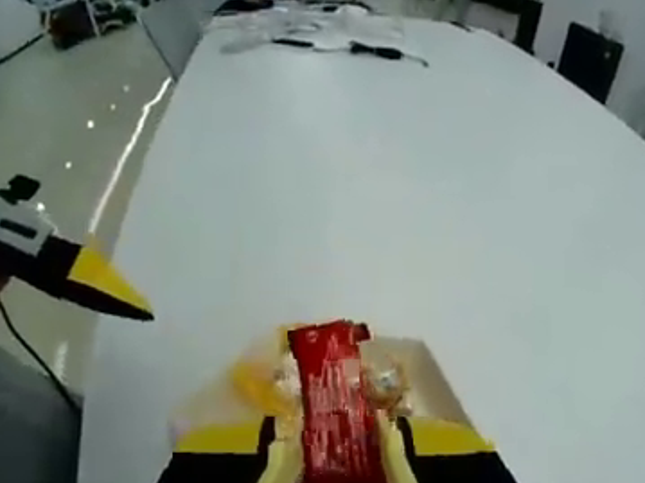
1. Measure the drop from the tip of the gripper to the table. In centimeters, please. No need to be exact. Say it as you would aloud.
Sixteen centimetres.
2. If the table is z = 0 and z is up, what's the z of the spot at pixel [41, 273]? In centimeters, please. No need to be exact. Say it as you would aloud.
Seventeen centimetres.
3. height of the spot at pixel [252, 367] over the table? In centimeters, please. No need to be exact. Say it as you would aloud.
Three centimetres.
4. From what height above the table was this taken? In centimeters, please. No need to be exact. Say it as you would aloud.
Twenty-nine centimetres.
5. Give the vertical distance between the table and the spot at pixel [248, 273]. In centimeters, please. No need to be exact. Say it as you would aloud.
Zero centimetres.
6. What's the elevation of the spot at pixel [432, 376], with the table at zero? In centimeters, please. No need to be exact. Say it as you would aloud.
Three centimetres.
